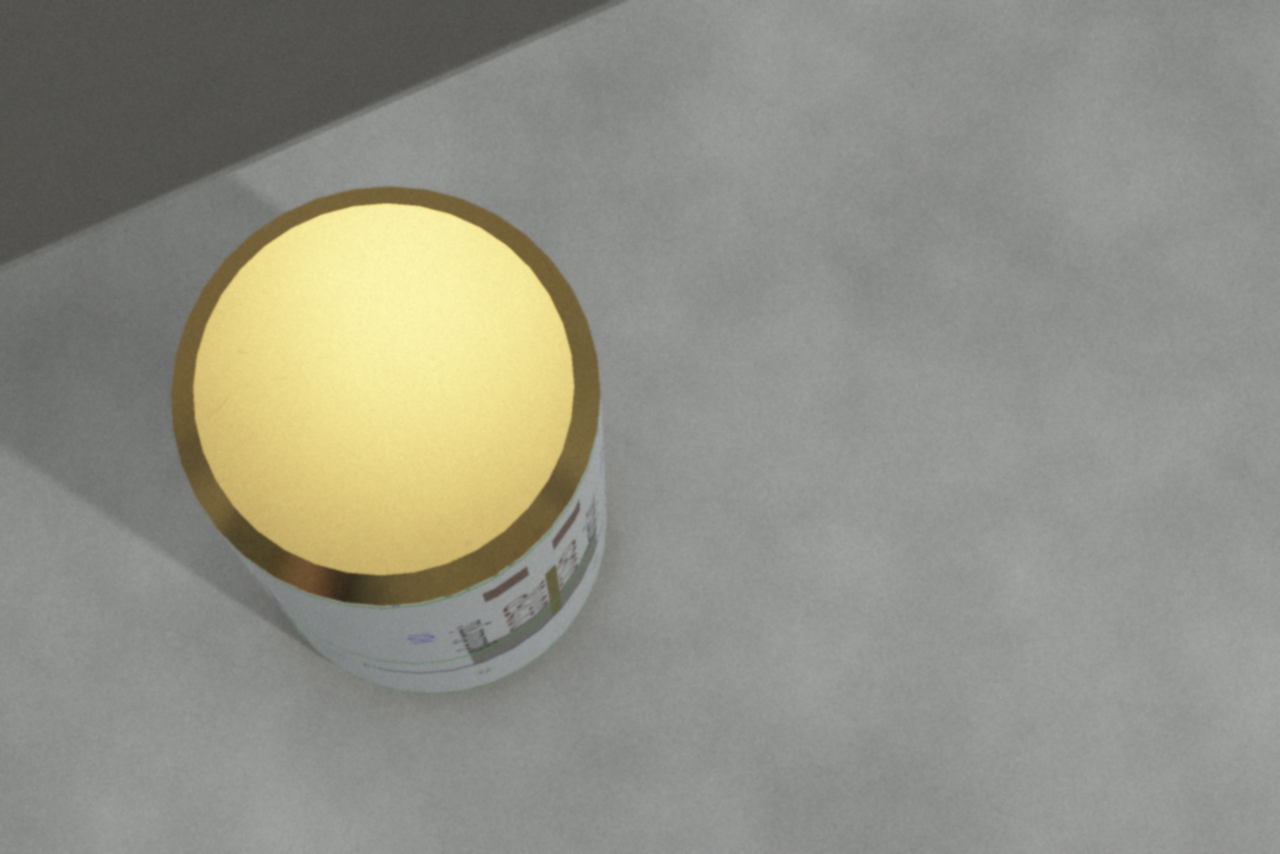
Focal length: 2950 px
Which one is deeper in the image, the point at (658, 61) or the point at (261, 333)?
the point at (658, 61)
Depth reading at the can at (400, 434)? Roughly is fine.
45 centimeters
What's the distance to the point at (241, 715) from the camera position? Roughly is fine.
56 centimeters
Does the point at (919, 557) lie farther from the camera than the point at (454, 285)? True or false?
true
